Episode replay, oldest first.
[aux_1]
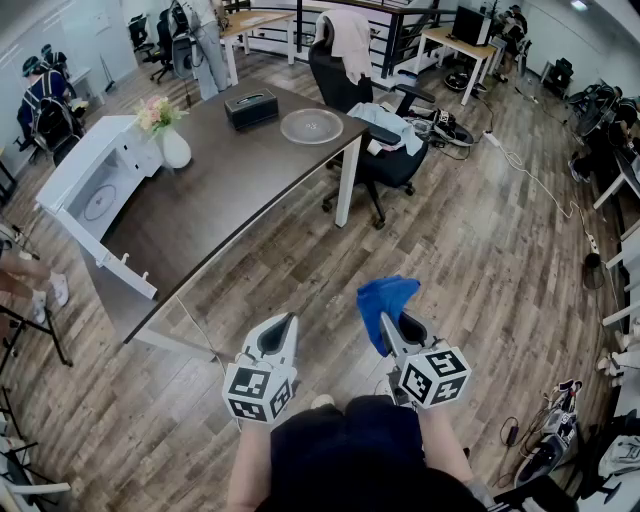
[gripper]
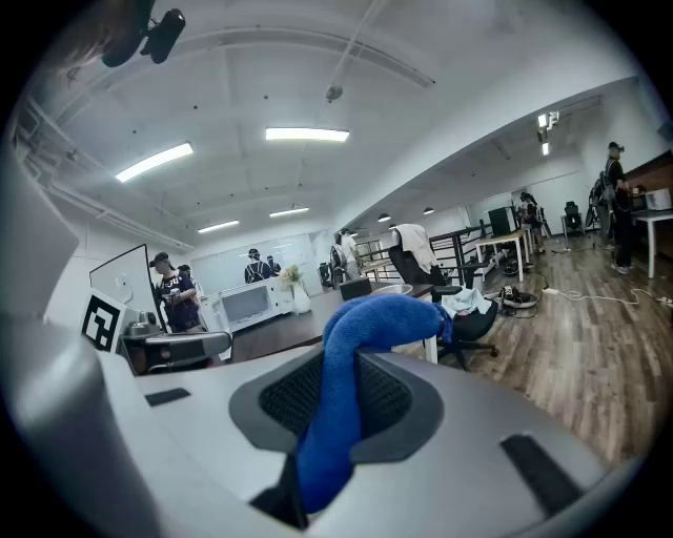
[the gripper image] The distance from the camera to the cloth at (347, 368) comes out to 9.4 cm.
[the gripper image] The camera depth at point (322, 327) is 66.7 cm.
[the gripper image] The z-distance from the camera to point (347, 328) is 10.1 cm.
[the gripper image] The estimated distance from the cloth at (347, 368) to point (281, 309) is 100.9 cm.
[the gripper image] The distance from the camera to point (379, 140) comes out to 283.8 cm.
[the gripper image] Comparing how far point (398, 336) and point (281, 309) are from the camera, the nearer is point (398, 336).
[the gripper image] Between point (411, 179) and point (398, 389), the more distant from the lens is point (411, 179).
